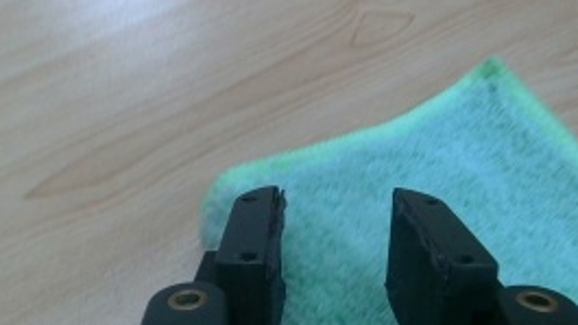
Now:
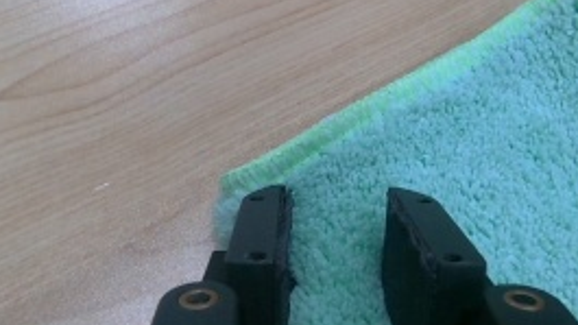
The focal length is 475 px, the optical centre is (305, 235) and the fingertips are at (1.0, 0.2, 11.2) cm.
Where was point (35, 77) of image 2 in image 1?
[59, 176]
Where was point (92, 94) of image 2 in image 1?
[106, 190]
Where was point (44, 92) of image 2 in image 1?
[66, 190]
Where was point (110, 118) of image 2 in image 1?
[120, 211]
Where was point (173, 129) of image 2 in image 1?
[173, 219]
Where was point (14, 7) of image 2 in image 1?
[42, 115]
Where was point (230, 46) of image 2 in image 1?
[223, 141]
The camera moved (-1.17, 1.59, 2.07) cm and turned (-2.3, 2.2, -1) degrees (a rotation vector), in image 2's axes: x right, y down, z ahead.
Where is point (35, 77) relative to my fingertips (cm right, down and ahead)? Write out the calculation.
Same point in image 1: (59, 176)
Lens distortion: small
Corrected for the turn = (59, 176) rotated by (2.3, -2.2, 1) degrees = (35, 150)
Shift in y = 150 − 77 = 73 px
Pixels from centre = 150 − 235 = -85 px
Depth = (focal length × move down − pixels from centre × move ahead) / shift = (475 × 1.59 − (-85) × 2.07) / 73 = (755.25 − (-175.95)) / 73 = 931.2 / 73 = 12.8 cm
Right of the camera = (x − centre x) × depth / focal length = (35 − 305) × 12.8 / 475 = -7.3 cm
Down from the camera = (y − centre y) × depth / focal length = (77 − 235) × 12.8 / 475 = -4.3 cm
Offset = (right, down, depth) − fingertips = (-7.3, -4.3, 12.8) − (1.0, 0.2, 11.2) = (-8.3, -4.5, 1.6) cm
If I closed now, would that point be between the fingertips? no
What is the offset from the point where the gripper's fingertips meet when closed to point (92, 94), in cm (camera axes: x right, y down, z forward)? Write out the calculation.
Same point in image 1: (106, 190)
Lens distortion: small
Corrected for the turn = (106, 190) rotated by (2.3, -2.2, 1) degrees = (84, 166)
Shift in y = 166 − 94 = 72 px
Pixels from centre = 166 − 235 = -69 px
Depth = (focal length × move down − pixels from centre × move ahead) / shift = (475 × 1.59 − (-69) × 2.07) / 72 = (755.25 − (-142.83)) / 72 = 898.08 / 72 = 12.5 cm
Right of the camera = (x − centre x) × depth / focal length = (92 − 305) × 12.5 / 475 = -5.6 cm
Down from the camera = (y − centre y) × depth / focal length = (94 − 235) × 12.5 / 475 = -3.7 cm
Offset = (right, down, depth) − fingertips = (-5.6, -3.7, 12.5) − (1.0, 0.2, 11.2) = (-6.6, -3.9, 1.3) cm
If I closed now, would that point be between the fingertips? no
